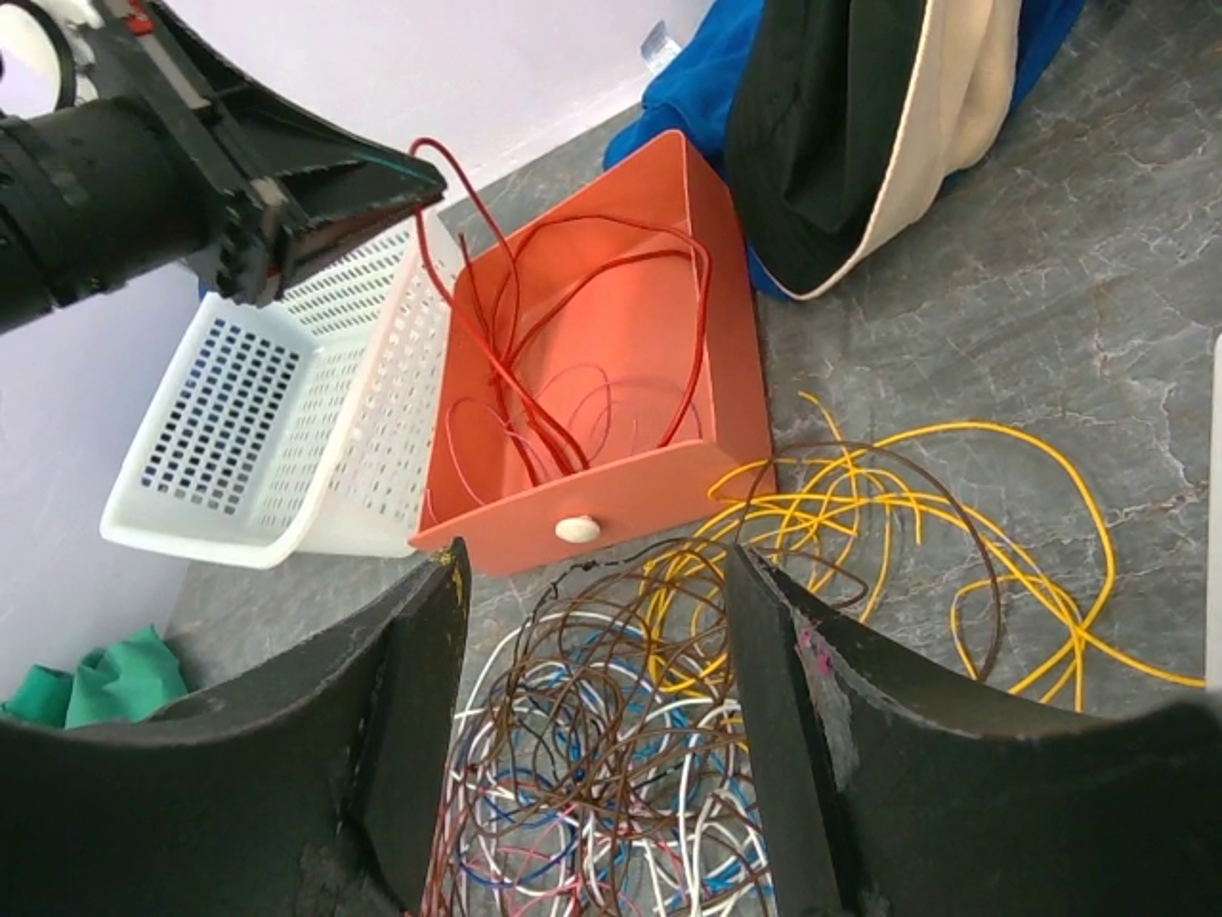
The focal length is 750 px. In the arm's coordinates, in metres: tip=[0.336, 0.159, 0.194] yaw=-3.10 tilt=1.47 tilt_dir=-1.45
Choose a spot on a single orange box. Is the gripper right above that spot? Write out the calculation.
Single orange box: at (611, 507)
Where the gripper would land: (903, 729)
Error right in the image ~ -0.098 m
Error up in the image ~ 0.107 m
Image right, in the arm's axes = (cos(yaw), sin(yaw)) = (cos(-3.10), sin(-3.10)) = (-0.999, -0.042)
Image up, in the arm's axes = (-sin(yaw), cos(yaw)) = (0.042, -0.999)
Move = error right * image right + error up * image up = -0.098 * (-0.999, -0.042) + 0.107 * (0.042, -0.999) = (0.102, -0.103) m
Goal = tip + move = (0.336, 0.159) + (0.102, -0.103) = (0.438, 0.056) m
Distance to move = sqrt(0.102**2 + (-0.103)**2) = 0.145 m
Lined up (within 0.02 m)? 0.145 >= 0.02, so no
